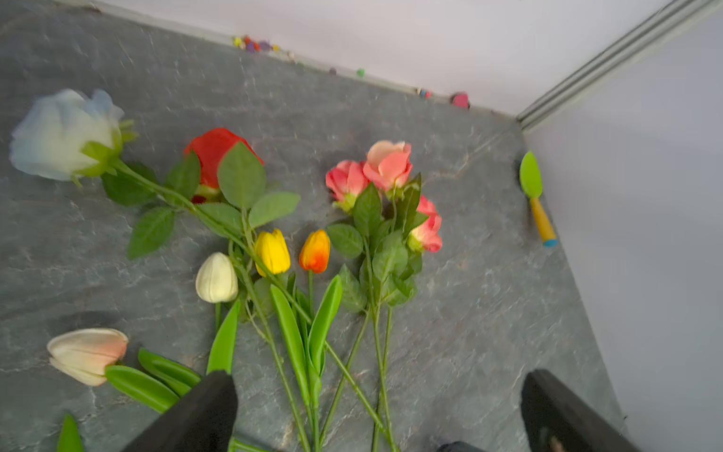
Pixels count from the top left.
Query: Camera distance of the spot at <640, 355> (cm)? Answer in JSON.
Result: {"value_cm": 56.6}
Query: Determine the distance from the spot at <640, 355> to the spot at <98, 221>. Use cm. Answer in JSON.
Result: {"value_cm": 82.3}
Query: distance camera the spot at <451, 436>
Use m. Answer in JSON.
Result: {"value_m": 0.402}
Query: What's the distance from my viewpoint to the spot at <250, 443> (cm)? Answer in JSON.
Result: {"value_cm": 30.5}
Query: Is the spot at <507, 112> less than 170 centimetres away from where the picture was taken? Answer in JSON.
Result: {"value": true}
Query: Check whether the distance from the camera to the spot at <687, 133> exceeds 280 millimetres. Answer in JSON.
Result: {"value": true}
